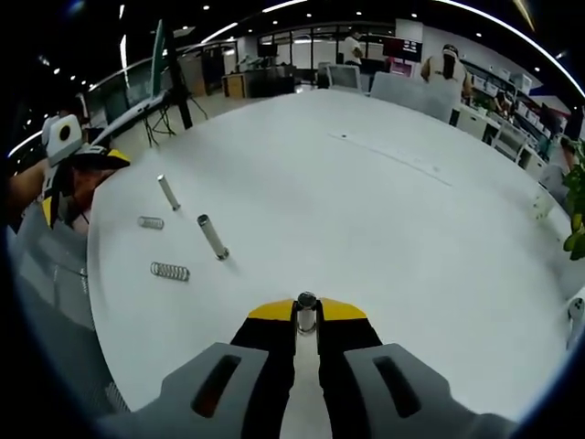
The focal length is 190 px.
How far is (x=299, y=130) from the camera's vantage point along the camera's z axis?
44.5 cm

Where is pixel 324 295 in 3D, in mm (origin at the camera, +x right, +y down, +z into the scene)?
(22, 73, 166)

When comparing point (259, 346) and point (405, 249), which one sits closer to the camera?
point (259, 346)

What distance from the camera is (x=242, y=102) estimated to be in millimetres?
3894

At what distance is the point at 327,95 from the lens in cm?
80.0

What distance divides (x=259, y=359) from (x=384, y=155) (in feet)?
1.284

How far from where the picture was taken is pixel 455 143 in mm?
467

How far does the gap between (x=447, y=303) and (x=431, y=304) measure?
0.022m

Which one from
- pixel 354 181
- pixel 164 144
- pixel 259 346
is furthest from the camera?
pixel 164 144

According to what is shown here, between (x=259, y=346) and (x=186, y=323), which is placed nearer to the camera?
(x=259, y=346)

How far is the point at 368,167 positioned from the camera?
1.046 feet

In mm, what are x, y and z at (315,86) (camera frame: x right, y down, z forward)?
(409, -3453, 4345)

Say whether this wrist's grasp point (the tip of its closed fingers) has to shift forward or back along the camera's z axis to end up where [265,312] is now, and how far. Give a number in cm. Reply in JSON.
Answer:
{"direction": "back", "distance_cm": 3.5}

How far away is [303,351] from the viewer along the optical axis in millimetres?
130

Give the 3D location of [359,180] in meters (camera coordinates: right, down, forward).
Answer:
(0.092, -0.055, 0.290)

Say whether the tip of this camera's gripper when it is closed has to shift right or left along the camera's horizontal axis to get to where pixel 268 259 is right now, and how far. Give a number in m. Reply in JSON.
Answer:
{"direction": "left", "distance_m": 0.037}

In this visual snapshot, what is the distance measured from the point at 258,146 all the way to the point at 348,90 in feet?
7.638

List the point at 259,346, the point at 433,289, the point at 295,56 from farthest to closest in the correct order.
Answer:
1. the point at 295,56
2. the point at 433,289
3. the point at 259,346

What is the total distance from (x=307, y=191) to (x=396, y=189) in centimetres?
13.9

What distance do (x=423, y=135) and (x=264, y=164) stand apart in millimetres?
484

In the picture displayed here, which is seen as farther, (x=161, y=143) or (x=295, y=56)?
(x=295, y=56)

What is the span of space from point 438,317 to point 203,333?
0.736 ft

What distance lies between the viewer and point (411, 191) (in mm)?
272

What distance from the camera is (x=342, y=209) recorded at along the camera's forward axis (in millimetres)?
245

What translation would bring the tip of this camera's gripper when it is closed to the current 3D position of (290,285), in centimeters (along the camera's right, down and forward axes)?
(-1.4, 0.4, 4.9)

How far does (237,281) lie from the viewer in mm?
178

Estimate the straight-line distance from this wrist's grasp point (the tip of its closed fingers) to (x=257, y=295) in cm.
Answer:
6.2
